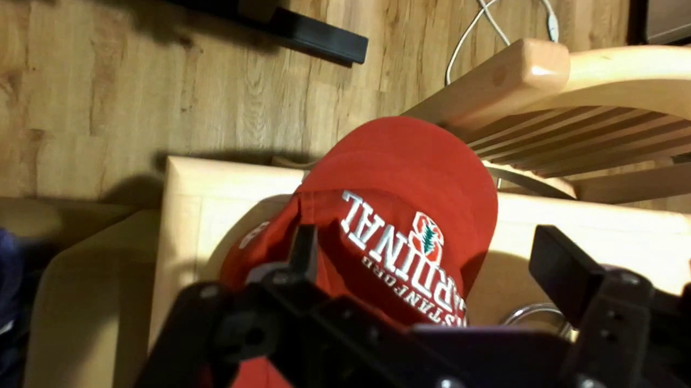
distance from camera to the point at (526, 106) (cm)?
28.5 cm

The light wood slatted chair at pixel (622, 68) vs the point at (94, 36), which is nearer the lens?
the light wood slatted chair at pixel (622, 68)

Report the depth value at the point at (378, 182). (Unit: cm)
28.9 cm

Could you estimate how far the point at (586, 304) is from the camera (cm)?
12.7 cm

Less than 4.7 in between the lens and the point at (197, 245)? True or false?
false

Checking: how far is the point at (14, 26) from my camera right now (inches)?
34.1 in

